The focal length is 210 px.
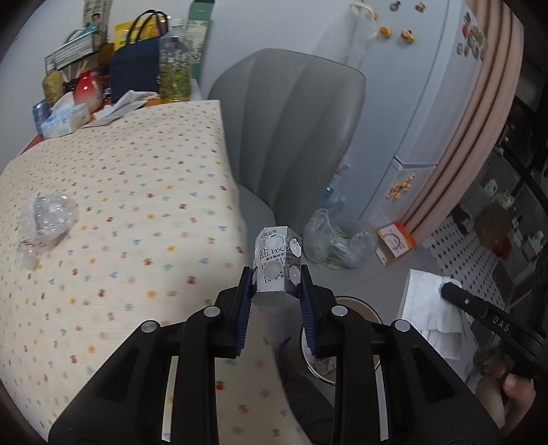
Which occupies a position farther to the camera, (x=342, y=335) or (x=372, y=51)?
(x=372, y=51)

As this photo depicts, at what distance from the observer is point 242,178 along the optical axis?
2.302 feet

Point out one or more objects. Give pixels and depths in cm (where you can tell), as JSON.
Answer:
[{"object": "desk", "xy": [137, 205], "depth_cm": 20.2}, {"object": "crumpled clear wrapper", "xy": [46, 222]}, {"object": "fridge", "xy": [428, 102], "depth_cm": 54.0}, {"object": "silver blister pack", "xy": [278, 263], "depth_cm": 11.0}]

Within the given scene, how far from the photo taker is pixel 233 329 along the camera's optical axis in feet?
0.234

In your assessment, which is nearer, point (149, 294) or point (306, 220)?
point (149, 294)

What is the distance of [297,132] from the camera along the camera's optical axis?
1.663 ft

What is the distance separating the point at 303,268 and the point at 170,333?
7.8cm

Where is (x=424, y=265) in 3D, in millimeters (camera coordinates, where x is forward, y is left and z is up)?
(1163, -1040, -322)

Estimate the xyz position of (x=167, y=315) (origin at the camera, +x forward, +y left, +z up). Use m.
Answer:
(0.137, 0.083, -0.075)

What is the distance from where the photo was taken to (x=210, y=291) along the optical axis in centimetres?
15.9

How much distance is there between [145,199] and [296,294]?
0.201m

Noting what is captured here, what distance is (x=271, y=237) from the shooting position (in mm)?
123

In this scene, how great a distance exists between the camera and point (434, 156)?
835 mm

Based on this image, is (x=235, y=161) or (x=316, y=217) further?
(x=316, y=217)

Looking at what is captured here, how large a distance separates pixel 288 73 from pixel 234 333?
623 mm

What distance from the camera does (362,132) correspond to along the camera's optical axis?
912 millimetres

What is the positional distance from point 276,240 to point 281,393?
4.63 inches

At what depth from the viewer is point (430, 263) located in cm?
118.1
